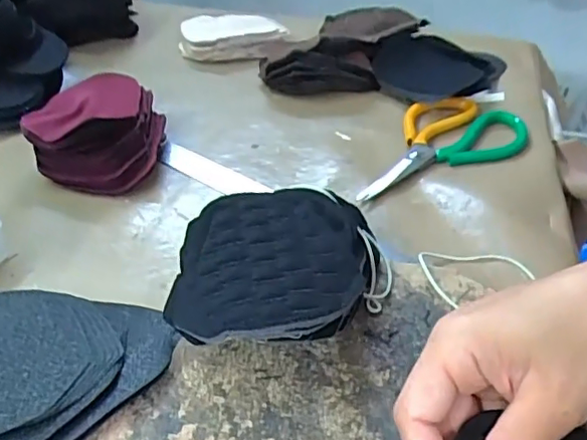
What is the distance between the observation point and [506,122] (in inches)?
20.79

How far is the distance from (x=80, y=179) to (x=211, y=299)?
188 mm

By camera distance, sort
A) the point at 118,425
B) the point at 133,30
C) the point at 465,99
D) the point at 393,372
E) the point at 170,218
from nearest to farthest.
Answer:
the point at 118,425, the point at 393,372, the point at 170,218, the point at 465,99, the point at 133,30

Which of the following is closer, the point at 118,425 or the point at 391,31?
the point at 118,425

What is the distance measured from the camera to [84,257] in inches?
14.80

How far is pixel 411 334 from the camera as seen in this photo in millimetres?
320

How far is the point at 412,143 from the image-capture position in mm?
494

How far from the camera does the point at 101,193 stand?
0.422 metres

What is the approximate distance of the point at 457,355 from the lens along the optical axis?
0.234m

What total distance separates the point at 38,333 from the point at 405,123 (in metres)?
0.352

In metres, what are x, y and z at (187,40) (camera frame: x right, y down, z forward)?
(-0.109, -0.184, 0.591)

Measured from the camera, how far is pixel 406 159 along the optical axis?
18.49 inches

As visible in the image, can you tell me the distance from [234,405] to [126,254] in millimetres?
149

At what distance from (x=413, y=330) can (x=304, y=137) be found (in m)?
0.231

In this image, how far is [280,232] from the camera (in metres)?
0.322

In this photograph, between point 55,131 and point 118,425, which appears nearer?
point 118,425

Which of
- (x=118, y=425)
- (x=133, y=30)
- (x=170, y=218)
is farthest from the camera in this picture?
(x=133, y=30)

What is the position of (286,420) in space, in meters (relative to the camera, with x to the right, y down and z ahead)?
(-0.003, 0.096, 0.276)

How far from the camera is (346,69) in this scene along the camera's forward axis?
21.42 inches

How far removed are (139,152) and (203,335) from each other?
7.79 inches

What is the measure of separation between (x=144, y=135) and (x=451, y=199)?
0.239m

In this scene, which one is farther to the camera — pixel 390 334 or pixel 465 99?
pixel 465 99

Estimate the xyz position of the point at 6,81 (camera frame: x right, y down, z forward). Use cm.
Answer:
(-23.5, -11.3, 47.2)
